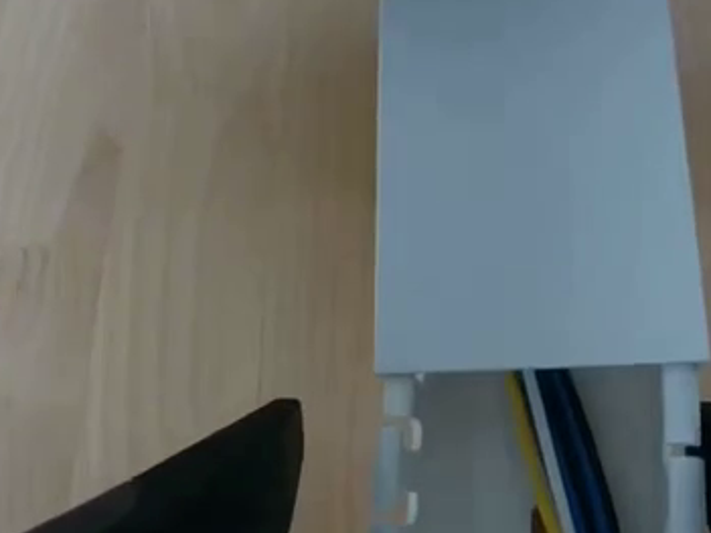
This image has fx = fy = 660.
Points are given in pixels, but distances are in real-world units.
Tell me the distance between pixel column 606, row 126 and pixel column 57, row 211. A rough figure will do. I get 6 inches.
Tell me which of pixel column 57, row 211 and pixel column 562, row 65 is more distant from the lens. Pixel column 57, row 211 is the farther one.
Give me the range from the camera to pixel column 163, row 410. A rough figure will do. Roughly 6 inches.
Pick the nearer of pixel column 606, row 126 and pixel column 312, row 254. It looks like pixel column 606, row 126 is nearer.
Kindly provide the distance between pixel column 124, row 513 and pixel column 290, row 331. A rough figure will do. ~4 inches
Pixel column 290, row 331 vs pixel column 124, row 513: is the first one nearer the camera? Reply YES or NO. NO
